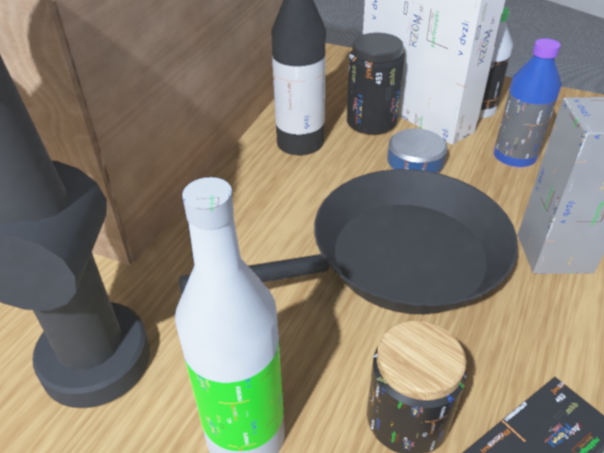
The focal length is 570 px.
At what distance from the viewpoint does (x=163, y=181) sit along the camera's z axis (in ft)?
2.426

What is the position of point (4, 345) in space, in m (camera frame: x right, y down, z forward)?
(-0.336, 0.135, 0.628)

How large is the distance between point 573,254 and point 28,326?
0.639m

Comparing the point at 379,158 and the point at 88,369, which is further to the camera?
the point at 379,158

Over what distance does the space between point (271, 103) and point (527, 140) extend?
0.426 meters

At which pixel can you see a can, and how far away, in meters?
[416, 150], 0.834 meters

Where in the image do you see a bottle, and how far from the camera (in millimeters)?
(529, 107), 793 millimeters

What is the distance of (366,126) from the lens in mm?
911

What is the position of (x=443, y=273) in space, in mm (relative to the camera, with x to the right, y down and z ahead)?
(171, 57, 698)

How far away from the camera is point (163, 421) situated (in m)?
0.560

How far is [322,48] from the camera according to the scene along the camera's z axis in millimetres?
791

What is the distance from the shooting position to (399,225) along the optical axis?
0.762 m

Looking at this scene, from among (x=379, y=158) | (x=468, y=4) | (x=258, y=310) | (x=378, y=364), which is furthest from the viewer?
(x=379, y=158)

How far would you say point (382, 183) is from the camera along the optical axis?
78.5 centimetres

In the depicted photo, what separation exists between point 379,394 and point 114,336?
27.1cm

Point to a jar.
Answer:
(374, 83)

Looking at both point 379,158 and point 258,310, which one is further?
point 379,158

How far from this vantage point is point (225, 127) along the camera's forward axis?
86.8 cm

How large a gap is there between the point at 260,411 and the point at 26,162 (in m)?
0.266

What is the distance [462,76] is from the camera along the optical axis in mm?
829
